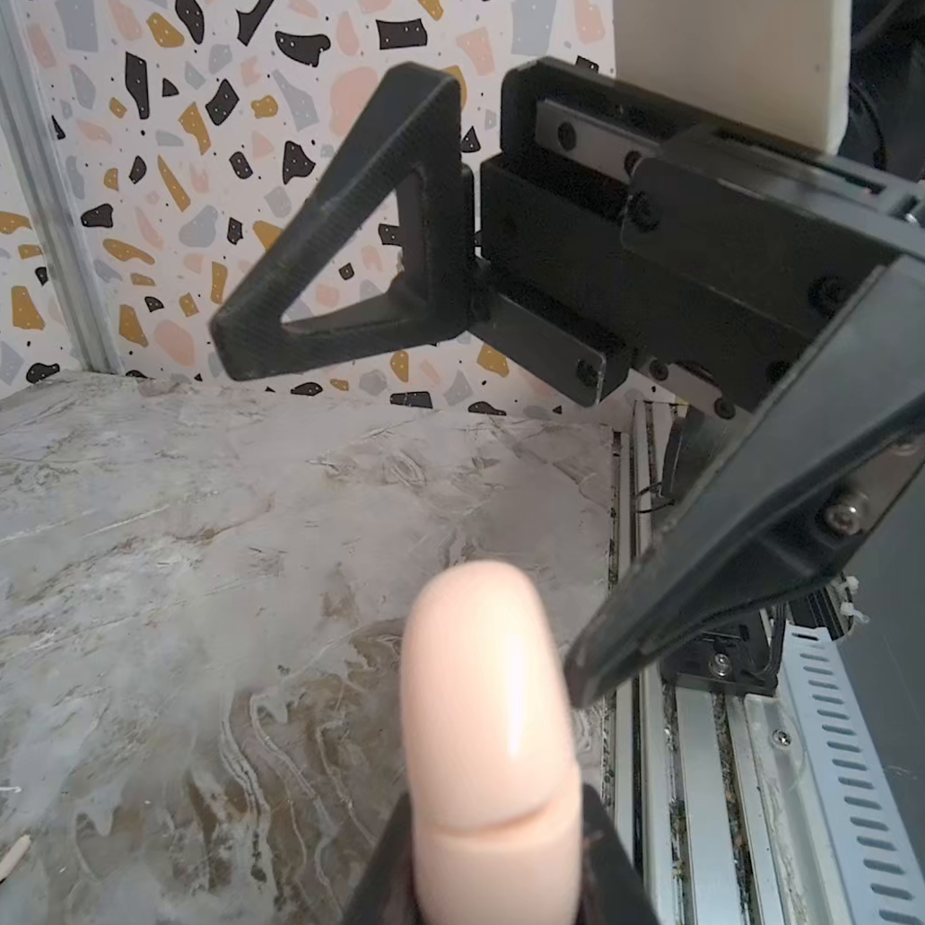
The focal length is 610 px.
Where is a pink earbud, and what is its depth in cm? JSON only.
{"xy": [497, 786], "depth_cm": 6.6}
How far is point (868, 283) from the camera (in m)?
0.096
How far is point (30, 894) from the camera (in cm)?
27.6
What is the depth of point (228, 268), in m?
0.769
